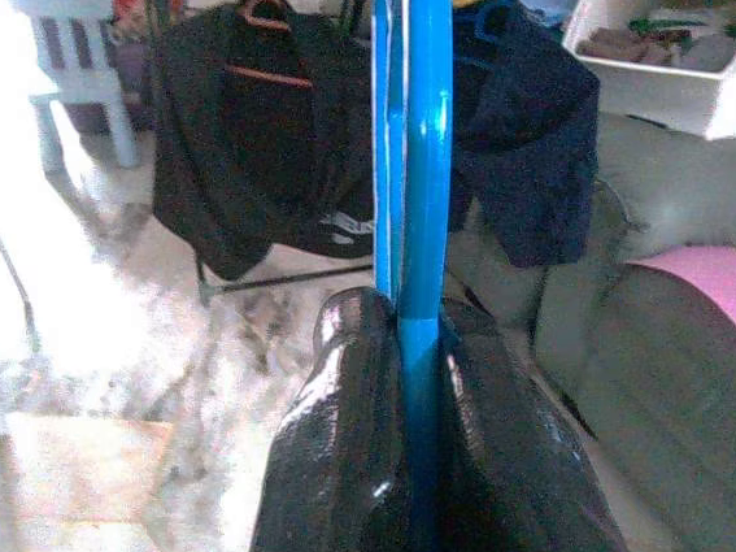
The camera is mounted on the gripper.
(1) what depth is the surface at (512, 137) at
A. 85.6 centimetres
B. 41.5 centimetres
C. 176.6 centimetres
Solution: A.
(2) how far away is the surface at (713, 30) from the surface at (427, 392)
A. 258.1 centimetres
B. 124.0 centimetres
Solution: B.
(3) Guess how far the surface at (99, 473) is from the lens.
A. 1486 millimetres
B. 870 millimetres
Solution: B.
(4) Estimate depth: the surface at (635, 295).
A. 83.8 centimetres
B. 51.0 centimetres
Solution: A.
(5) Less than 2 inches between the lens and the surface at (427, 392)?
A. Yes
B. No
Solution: B.
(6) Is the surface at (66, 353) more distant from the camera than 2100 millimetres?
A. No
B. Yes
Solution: A.
